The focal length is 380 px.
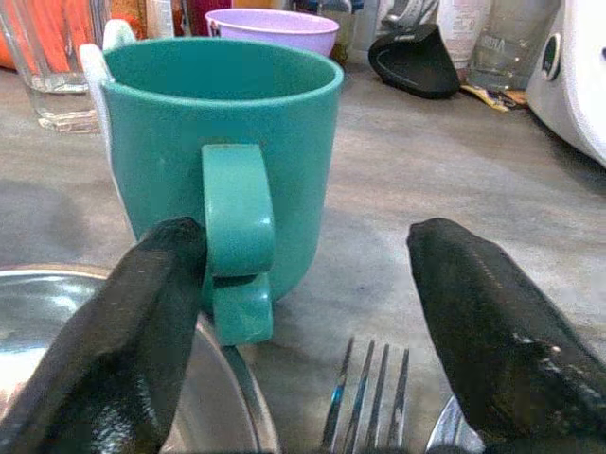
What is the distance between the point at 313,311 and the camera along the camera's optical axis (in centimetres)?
15.5

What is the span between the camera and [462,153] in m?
0.300

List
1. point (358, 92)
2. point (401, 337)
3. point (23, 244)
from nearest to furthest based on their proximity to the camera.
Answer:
point (401, 337), point (23, 244), point (358, 92)

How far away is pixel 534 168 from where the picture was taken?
285 mm

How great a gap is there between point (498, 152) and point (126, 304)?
12.37 inches

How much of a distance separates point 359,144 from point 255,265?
0.233m

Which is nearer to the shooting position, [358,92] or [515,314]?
[515,314]

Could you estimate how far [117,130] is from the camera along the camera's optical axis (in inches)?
4.13

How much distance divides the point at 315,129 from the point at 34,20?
24.1 cm

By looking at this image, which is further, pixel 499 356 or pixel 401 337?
pixel 401 337

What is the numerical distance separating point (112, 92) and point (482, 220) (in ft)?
0.654

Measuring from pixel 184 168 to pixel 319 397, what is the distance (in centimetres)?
8.2

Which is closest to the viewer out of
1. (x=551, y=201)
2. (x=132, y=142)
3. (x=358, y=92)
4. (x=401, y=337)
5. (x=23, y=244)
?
(x=132, y=142)

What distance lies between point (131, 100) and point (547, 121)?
1.185ft

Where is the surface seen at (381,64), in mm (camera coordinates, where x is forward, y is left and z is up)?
(439, -91, 181)

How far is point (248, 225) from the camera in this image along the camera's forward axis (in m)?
0.082

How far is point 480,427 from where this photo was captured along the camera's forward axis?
0.220 ft

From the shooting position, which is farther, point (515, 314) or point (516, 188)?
point (516, 188)

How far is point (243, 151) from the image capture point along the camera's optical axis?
0.097m

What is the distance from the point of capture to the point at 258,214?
0.276 ft

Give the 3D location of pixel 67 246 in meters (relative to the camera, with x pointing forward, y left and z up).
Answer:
(0.179, 0.108, -0.011)

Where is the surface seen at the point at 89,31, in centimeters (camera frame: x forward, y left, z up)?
(25.7, 14.1, 12.8)

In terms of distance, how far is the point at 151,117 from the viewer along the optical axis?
0.095m
